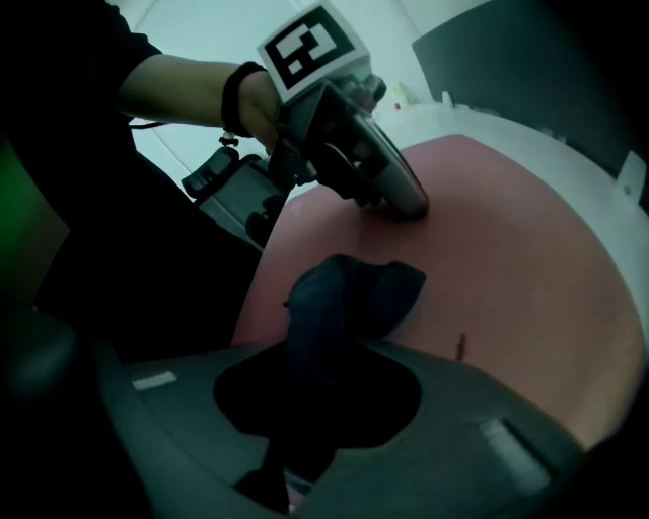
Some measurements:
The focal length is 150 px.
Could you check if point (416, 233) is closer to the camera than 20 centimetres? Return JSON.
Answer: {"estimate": true}
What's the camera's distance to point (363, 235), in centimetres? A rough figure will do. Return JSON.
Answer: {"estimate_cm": 17}
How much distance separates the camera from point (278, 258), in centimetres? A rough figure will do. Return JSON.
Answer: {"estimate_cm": 23}
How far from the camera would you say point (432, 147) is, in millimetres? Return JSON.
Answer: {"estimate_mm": 228}
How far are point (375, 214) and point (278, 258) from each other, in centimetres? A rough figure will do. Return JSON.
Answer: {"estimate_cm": 15}
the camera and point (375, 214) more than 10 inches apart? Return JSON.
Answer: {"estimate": false}
